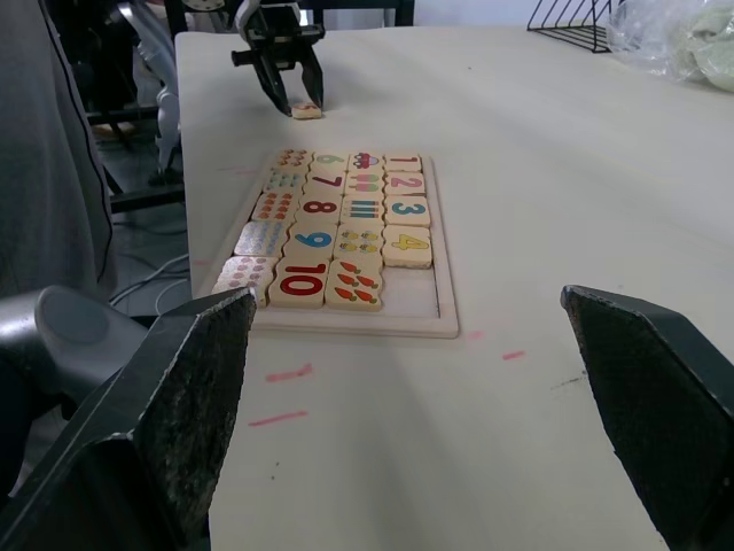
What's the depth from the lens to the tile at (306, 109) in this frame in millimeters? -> 445 millimetres
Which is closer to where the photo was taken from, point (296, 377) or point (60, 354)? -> Point (296, 377)
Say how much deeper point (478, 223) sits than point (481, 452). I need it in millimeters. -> 130 millimetres
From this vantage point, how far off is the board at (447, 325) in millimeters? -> 220 millimetres
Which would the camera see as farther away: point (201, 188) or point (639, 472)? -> Point (201, 188)
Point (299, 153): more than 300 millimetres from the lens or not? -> Yes
